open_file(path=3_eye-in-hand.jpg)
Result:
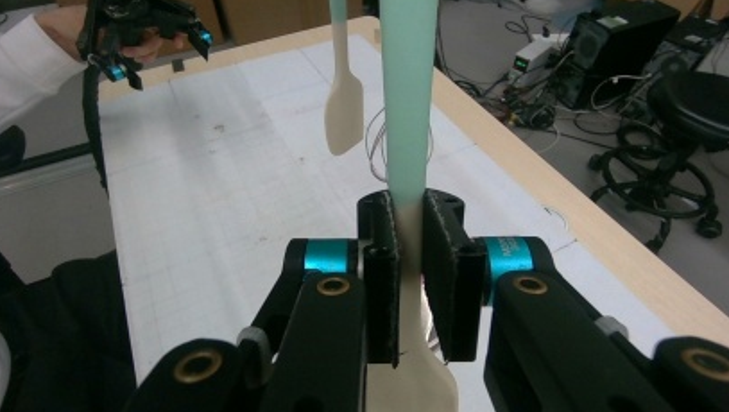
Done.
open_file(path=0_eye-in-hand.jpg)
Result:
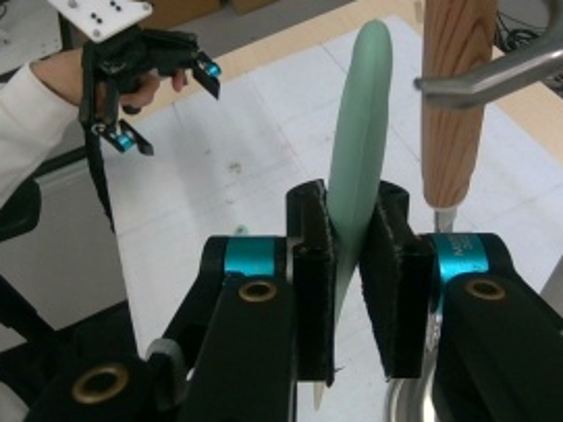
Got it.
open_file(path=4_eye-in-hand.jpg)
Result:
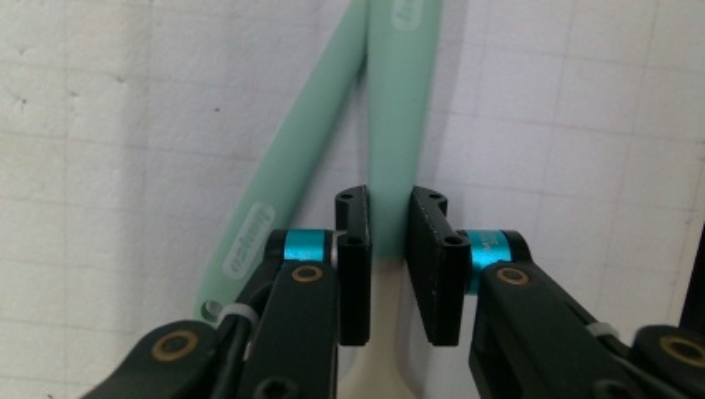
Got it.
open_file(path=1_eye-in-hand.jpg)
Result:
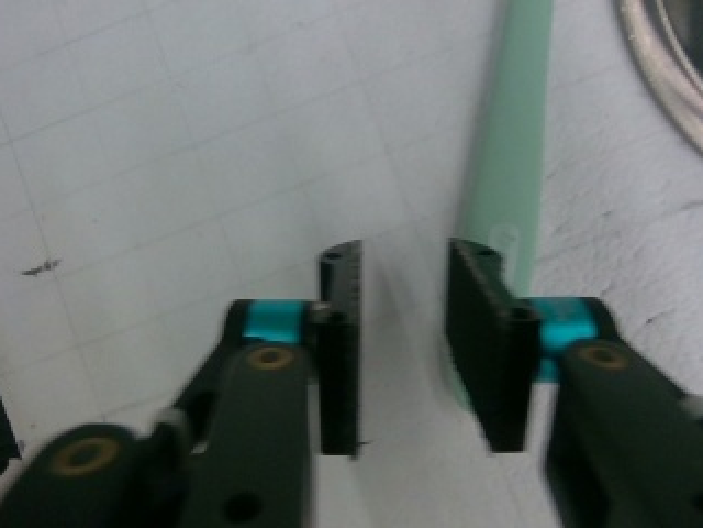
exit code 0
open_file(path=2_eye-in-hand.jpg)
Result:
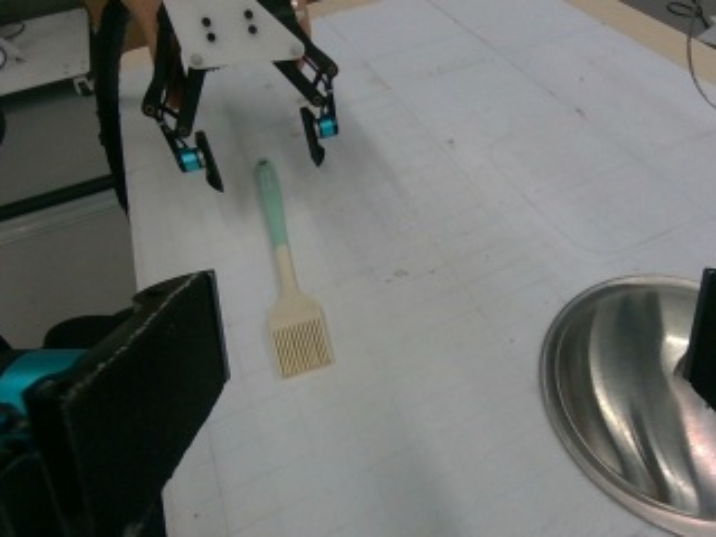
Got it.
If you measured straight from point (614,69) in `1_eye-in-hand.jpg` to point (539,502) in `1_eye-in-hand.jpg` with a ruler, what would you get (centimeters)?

~11.3 cm

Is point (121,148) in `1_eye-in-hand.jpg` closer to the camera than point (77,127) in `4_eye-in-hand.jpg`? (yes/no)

no

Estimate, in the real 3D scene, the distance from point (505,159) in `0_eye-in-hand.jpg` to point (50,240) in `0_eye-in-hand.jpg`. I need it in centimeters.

~136.9 cm

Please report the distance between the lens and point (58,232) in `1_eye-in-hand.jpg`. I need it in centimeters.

~12.9 cm

